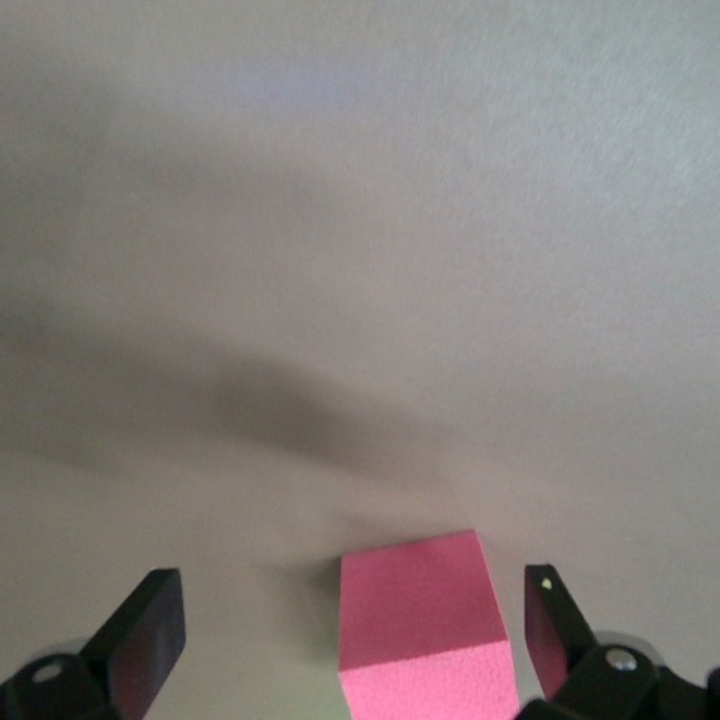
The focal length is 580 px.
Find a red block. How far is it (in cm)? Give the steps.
Location: (425, 645)
Edge pixels: (340, 649), (502, 623)
Apparent span = sqrt((502 - 340)^2 + (649 - 623)^2) = 164 px
Physical span: about 5.6 cm
Distance = focal length * physical span / apparent span = 580 * 5.6 / 164 = 19.8 cm
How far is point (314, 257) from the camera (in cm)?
19.9
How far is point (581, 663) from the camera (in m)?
0.10
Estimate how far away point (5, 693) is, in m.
0.10
